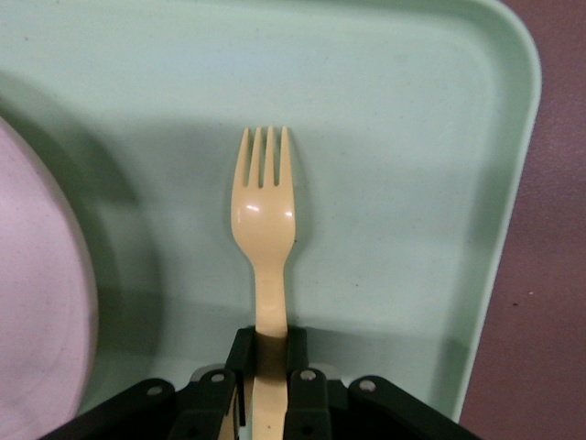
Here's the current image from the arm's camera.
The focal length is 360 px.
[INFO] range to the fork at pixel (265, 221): 134 millimetres.
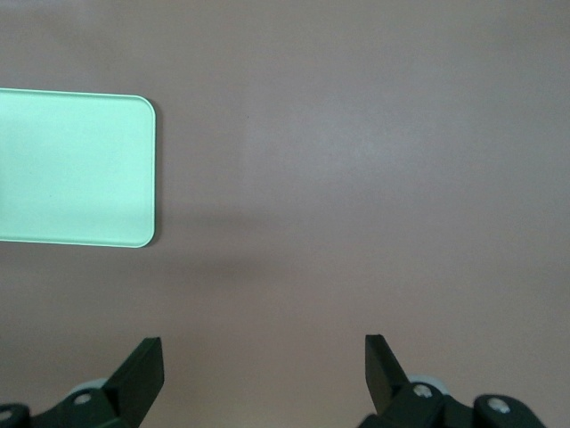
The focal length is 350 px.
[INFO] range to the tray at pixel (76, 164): 606 millimetres.
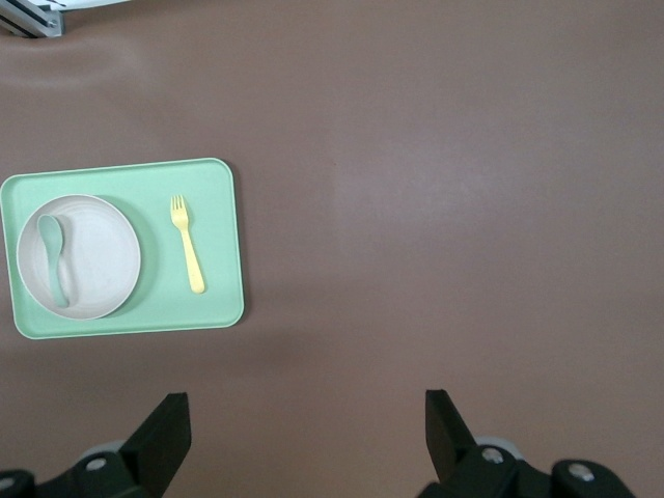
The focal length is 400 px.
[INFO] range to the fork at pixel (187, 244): 631 millimetres.
